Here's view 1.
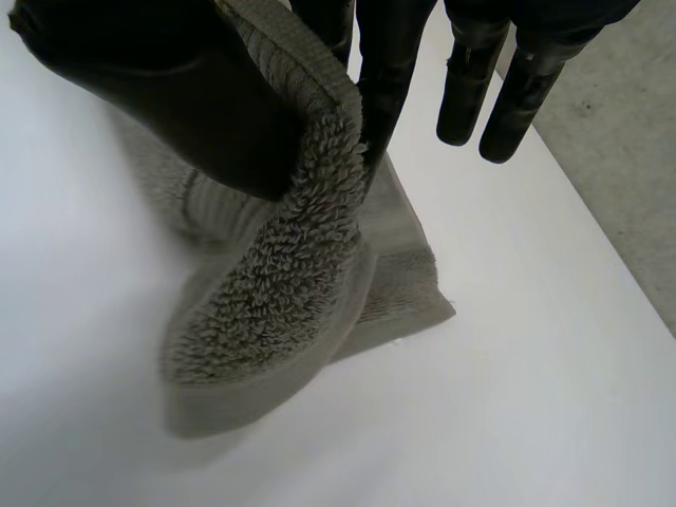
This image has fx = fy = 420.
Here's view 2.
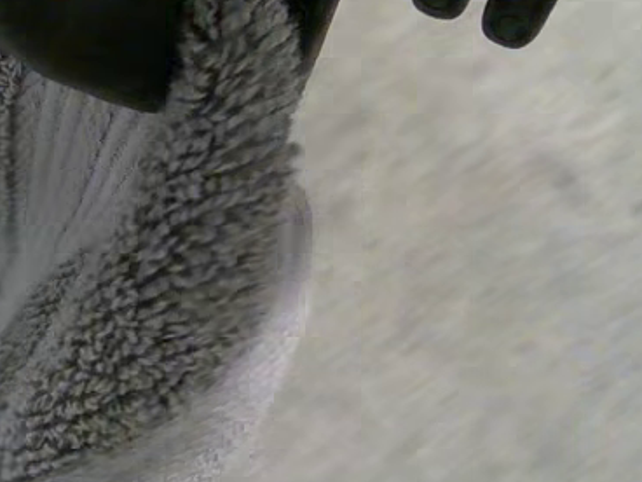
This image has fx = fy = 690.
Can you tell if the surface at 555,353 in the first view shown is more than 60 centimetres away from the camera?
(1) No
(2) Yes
1
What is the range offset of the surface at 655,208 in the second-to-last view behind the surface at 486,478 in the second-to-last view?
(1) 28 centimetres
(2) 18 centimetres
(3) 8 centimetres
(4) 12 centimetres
1
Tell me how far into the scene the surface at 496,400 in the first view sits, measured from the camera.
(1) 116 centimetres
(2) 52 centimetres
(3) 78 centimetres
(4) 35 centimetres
4
